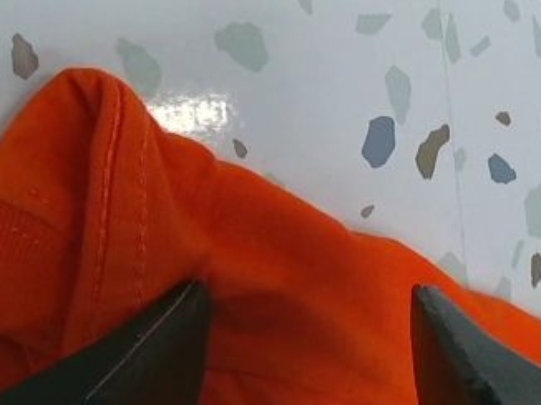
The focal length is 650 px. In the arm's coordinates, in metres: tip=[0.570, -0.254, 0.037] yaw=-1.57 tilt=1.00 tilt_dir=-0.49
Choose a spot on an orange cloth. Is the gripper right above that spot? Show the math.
Orange cloth: pixel (97, 208)
Going straight down, the gripper lands at: (271, 287)
Gap right in the image ≈ -0.043 m
Gap up in the image ≈ 0.021 m
Image right, in the arm's axes = (cos(yaw), sin(yaw)) = (cos(-1.57), sin(-1.57)) = (0.001, -1.000)
Image up, in the arm's axes = (-sin(yaw), cos(yaw)) = (1.000, 0.001)
Move = gap right × image right + gap up × image up = -0.043 × (0.001, -1.000) + 0.021 × (1.000, 0.001) = (0.021, 0.043) m
New position = tip + move = (0.570, -0.254) + (0.021, 0.043) = (0.591, -0.211) m
Distance to move = √(0.021² + 0.043²) = 0.048 m
Lined up (within 0.02 m)? 0.048 ≥ 0.02, so no
